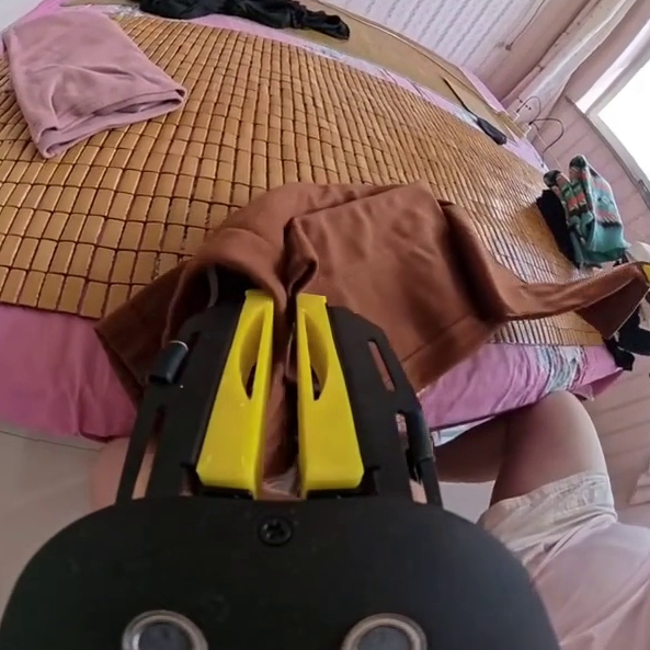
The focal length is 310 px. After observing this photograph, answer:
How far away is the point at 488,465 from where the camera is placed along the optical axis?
0.573 meters

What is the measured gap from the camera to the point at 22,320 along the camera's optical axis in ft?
0.647

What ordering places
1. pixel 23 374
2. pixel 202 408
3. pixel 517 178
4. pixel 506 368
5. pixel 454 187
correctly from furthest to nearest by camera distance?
pixel 517 178 > pixel 454 187 > pixel 506 368 > pixel 23 374 > pixel 202 408

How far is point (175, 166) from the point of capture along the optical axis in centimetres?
31.9

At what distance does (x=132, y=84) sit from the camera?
29.0cm

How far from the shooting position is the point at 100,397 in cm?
22.3

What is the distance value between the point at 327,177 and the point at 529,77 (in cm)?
228.1

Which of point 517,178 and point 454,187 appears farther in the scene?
point 517,178

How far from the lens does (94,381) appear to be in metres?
0.222

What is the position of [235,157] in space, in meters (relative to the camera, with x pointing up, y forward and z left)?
(0.230, 0.371, 0.121)

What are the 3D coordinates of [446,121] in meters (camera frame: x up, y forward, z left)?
(0.628, 0.808, -0.407)

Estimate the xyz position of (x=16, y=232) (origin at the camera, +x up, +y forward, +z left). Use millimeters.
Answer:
(88, 208, 321)

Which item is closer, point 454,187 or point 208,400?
point 208,400

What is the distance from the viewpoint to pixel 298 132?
1.474 feet

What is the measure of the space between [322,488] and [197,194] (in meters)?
0.347

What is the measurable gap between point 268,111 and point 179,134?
0.578 feet

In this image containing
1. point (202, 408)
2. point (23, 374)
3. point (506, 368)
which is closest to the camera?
point (202, 408)

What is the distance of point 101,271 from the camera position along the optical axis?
0.245 m

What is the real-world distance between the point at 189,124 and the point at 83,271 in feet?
0.897

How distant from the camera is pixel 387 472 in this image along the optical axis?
0.219 ft

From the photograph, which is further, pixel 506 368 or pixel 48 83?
pixel 506 368

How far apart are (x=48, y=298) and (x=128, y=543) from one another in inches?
11.23

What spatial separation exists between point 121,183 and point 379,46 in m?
1.283
